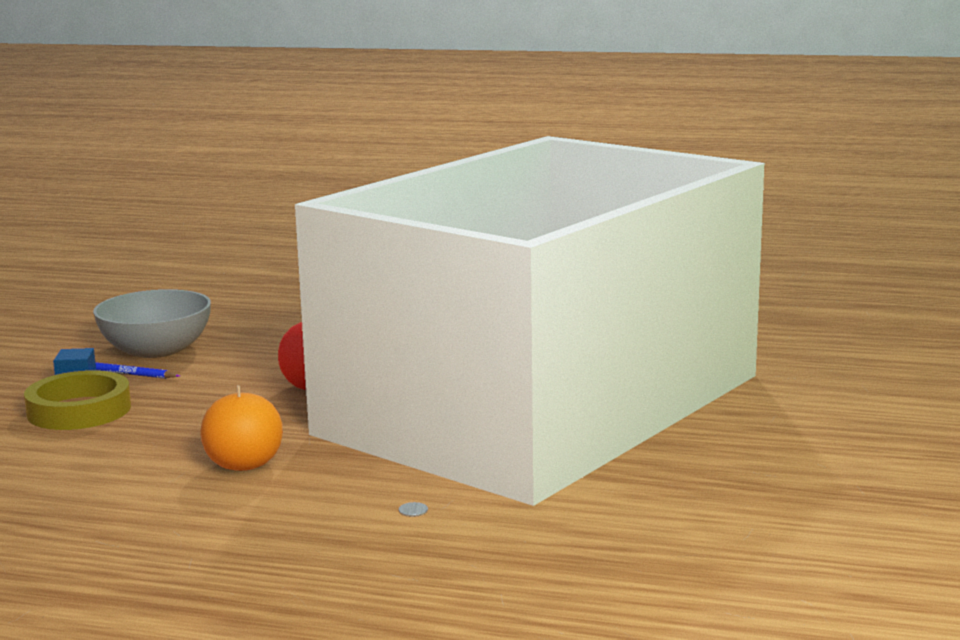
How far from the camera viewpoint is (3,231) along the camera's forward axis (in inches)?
82.86

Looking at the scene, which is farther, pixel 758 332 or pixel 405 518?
pixel 758 332

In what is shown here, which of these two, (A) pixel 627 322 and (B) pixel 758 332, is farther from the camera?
(B) pixel 758 332

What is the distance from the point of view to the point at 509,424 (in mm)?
1176

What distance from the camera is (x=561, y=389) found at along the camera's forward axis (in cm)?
118.4

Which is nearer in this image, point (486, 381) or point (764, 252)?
point (486, 381)

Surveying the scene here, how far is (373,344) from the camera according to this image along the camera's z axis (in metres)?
1.253

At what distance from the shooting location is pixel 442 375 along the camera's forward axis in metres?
1.210

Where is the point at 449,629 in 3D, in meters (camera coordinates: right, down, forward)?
(-0.021, 0.215, 0.996)

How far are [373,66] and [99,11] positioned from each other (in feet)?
3.382

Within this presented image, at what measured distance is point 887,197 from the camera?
2.195 meters

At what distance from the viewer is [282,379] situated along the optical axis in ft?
4.861

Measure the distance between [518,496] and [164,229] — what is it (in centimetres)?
106.8

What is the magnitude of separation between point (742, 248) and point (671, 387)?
0.165 meters

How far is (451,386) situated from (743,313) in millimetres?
360

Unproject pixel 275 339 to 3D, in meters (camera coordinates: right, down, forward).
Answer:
(-0.229, 0.022, 1.606)

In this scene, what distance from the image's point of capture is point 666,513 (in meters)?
1.163
